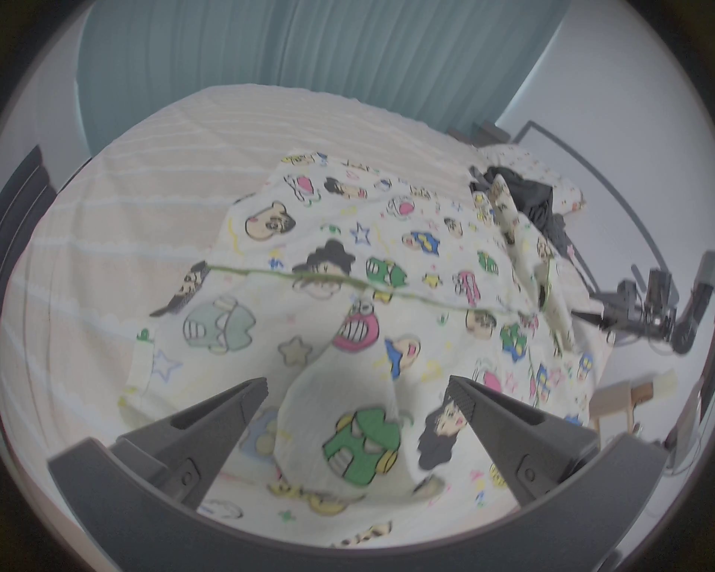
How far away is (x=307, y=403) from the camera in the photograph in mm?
105

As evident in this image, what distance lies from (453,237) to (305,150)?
11.02 inches

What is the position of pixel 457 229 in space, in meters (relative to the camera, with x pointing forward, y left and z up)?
(0.281, -0.162, 0.089)

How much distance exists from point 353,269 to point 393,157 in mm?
350

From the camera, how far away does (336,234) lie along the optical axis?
0.578ft

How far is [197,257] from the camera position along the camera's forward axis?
136 millimetres

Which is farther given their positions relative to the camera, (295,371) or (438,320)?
(438,320)

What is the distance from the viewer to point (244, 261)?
145 millimetres

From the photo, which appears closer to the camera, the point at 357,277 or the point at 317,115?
the point at 357,277

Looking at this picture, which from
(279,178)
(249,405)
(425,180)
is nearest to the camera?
(249,405)

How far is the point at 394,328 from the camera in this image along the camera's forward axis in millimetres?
153

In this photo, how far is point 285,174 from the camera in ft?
0.741

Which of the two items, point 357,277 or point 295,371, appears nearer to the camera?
point 295,371

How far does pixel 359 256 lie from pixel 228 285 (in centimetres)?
11.7

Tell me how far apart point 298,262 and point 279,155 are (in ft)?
0.733

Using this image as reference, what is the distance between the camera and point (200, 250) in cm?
14.1

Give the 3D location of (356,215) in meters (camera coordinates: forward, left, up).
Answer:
(0.211, 0.000, 0.079)

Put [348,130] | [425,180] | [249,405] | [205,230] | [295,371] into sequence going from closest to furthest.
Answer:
[249,405], [295,371], [205,230], [425,180], [348,130]

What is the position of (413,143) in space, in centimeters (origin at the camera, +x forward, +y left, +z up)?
(49.2, -17.4, 43.2)

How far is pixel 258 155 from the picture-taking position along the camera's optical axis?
0.242 m

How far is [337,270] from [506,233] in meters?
0.372

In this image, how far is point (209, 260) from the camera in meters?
0.137

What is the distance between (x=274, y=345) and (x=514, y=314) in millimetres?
286
